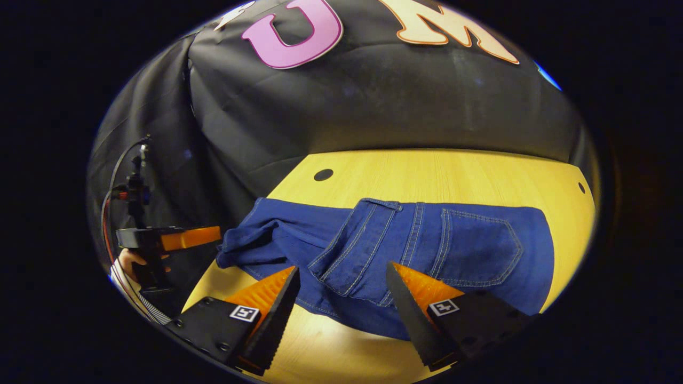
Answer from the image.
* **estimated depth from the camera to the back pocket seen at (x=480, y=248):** 17.7 centimetres
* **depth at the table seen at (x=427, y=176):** 36.0 centimetres
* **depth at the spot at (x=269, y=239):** 31.8 centimetres
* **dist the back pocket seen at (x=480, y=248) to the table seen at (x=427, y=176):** 22.9 centimetres
